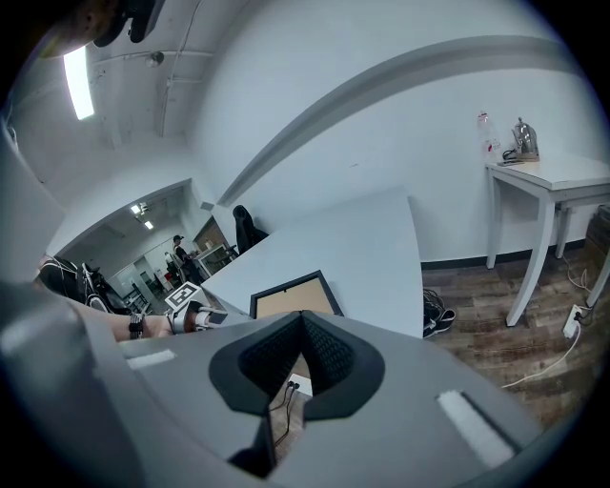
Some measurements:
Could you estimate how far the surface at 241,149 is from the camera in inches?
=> roughly 51 inches
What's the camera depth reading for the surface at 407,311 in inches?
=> roughly 7 inches
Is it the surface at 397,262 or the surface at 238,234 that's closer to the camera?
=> the surface at 397,262
